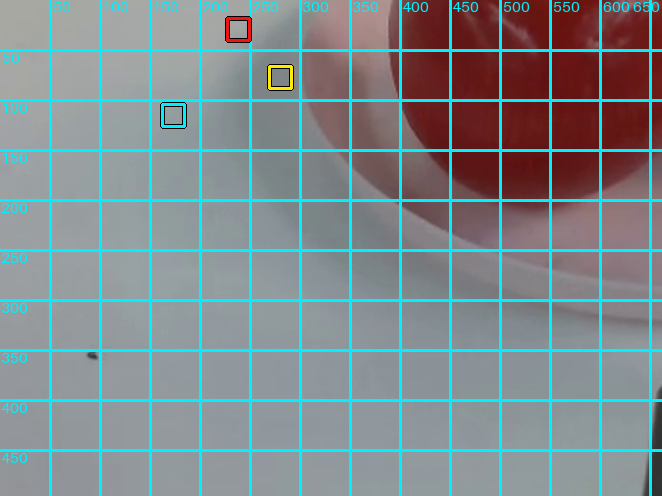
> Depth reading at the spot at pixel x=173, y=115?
35.1 centimeters.
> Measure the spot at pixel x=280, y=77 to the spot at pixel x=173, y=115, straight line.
3.7 centimeters.
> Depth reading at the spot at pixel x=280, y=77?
36.5 centimeters.
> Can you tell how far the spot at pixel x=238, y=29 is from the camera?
38.5 centimeters.
